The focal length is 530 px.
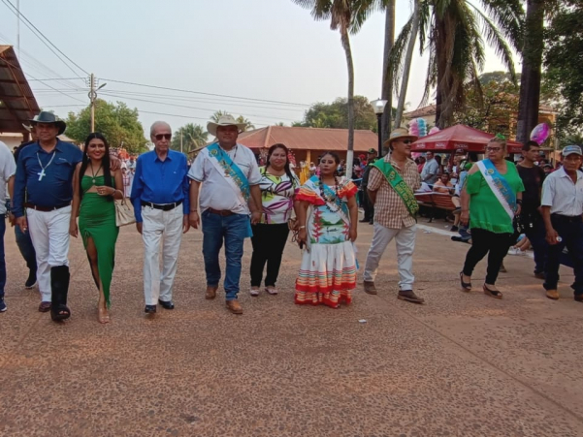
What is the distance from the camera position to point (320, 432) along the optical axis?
265 cm

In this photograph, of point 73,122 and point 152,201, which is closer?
point 152,201

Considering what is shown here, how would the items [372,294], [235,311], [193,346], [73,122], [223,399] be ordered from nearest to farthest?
[223,399]
[193,346]
[235,311]
[372,294]
[73,122]

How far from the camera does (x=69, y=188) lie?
13.8 feet

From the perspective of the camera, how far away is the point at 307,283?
191 inches

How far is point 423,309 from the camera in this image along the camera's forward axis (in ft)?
16.3

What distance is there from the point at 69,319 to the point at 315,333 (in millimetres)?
2020

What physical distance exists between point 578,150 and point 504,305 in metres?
1.68

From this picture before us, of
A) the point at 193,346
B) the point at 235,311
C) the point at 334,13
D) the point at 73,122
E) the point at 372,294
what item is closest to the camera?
the point at 193,346

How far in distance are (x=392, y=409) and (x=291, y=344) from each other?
1087 mm

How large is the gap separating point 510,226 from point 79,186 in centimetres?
405

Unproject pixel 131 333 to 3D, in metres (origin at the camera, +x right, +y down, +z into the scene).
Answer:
(-1.22, 0.88, 3.93)

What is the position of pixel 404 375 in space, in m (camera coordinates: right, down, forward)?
(0.71, 0.99, 3.41)

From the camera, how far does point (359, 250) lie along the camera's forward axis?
8353 millimetres

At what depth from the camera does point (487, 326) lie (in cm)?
454

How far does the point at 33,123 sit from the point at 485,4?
635 inches

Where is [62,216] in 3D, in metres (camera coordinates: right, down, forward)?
(-1.88, -0.02, 4.17)

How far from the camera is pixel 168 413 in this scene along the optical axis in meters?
2.74

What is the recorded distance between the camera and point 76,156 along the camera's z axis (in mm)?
4222

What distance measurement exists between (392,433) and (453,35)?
58.4 ft

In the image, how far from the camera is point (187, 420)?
2.69m

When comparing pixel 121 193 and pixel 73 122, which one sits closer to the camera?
pixel 121 193

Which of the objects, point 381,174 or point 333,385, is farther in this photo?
point 381,174
